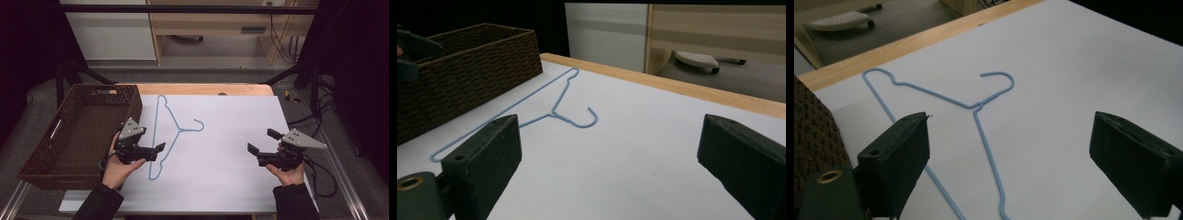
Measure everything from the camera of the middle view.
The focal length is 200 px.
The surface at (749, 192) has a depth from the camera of 6.9 cm.
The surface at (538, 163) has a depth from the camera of 30.8 cm.
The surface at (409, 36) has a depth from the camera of 28.7 cm.
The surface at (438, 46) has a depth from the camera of 30.6 cm.
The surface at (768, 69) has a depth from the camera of 167.6 cm.
